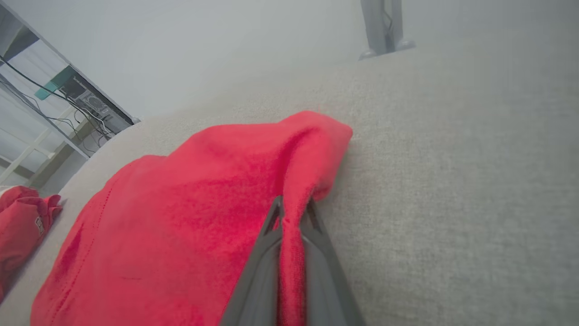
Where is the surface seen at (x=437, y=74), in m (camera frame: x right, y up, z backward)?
(0.112, 0.080, -0.165)

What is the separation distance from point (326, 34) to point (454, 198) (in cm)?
47.5

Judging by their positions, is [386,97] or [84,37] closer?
[386,97]

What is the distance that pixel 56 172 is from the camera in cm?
175.1

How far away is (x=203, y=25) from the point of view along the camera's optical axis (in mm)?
514

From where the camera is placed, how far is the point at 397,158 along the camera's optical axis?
133 mm

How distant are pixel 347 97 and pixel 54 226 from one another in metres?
0.42

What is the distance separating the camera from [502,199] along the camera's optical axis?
0.10m

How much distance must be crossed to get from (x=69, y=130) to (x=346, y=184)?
8.118 feet

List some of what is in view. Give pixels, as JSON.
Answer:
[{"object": "red cloth", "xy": [203, 218]}]

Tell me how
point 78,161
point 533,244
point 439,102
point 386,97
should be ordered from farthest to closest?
point 78,161
point 386,97
point 439,102
point 533,244

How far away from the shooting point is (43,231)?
0.29 m

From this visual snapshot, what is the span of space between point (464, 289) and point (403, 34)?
0.50 metres

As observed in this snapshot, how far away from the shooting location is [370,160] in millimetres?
140

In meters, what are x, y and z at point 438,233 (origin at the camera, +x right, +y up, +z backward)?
(0.067, -0.024, -0.100)

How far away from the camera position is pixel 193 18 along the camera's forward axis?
50.7 cm

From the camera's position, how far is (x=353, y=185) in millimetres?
134

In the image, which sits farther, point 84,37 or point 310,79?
point 84,37
